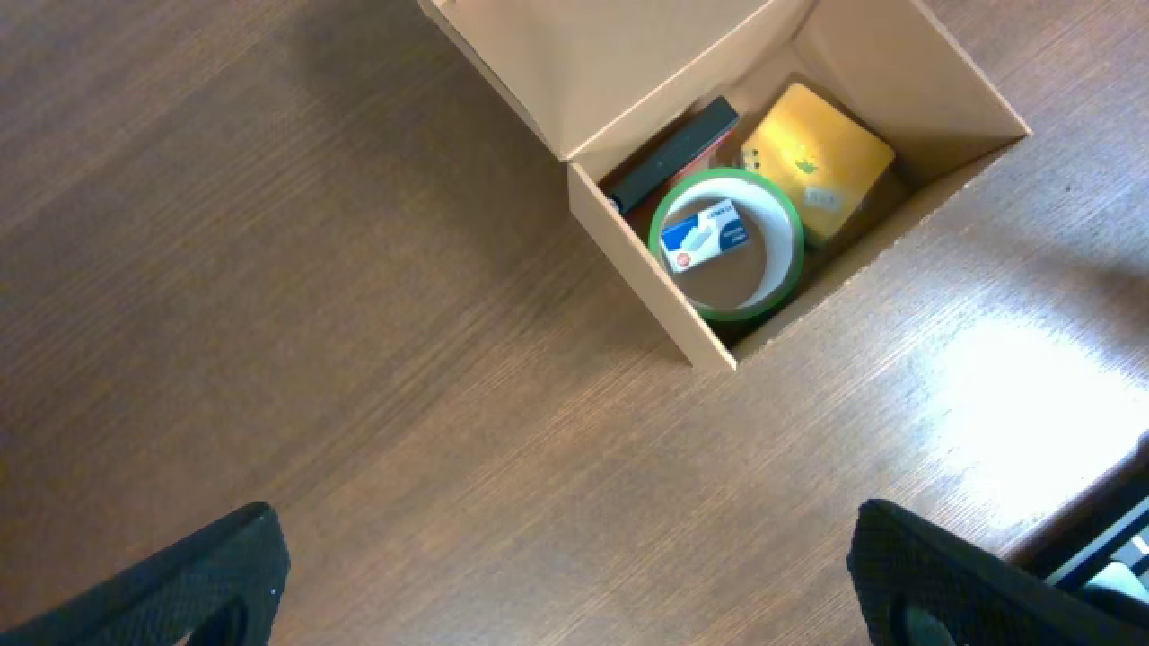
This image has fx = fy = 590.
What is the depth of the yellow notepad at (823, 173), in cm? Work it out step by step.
Actual span ≈ 8.0 cm
Endpoints: (759, 124), (860, 202)
Span in the image = √((860 − 759)² + (202 − 124)²) = 128 px
Distance = focal length × actual span / span in the image = 590 × 8.0 / 128 = 36.9 cm
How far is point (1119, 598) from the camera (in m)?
0.358
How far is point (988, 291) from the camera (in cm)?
38.3
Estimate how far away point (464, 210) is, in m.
0.391
